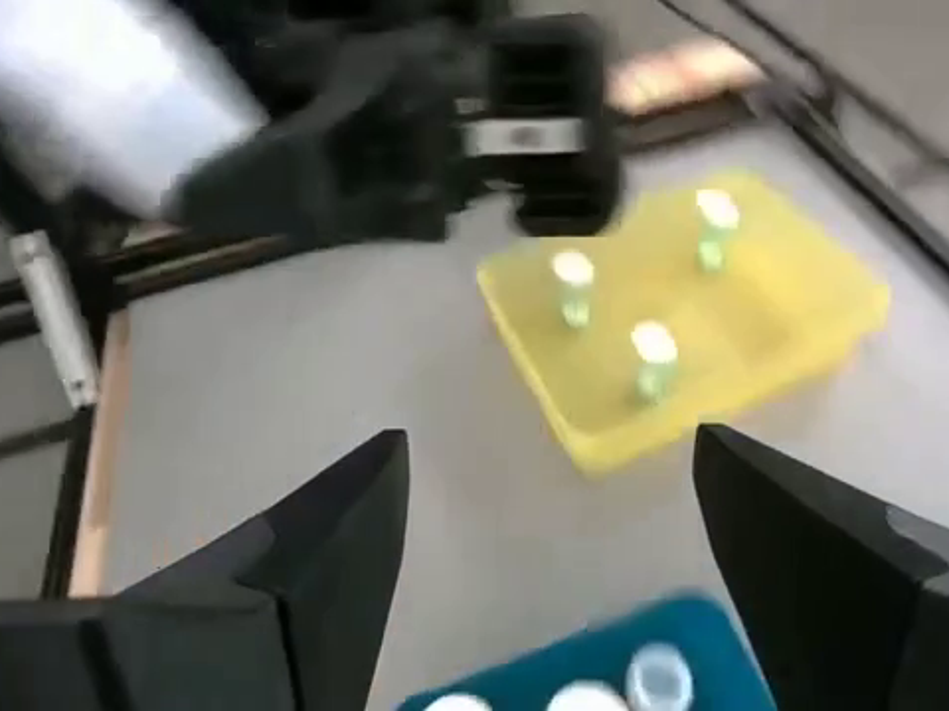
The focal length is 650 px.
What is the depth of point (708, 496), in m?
0.100
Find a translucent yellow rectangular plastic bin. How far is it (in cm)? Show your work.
Position in the image: (770, 318)
Opposite edges: (641, 197), (738, 412)
Size in pixels = √((738 - 641)² + (412 - 197)²) = 236 px
Real size ≈ 19.0 cm
Distance from the camera = focal length · real size / size in pixels = 650 · 19.0 / 236 = 52.3 cm
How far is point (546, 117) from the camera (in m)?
0.185
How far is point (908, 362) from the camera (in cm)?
47.9
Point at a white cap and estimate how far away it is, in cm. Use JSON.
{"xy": [716, 206], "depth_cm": 52.6}
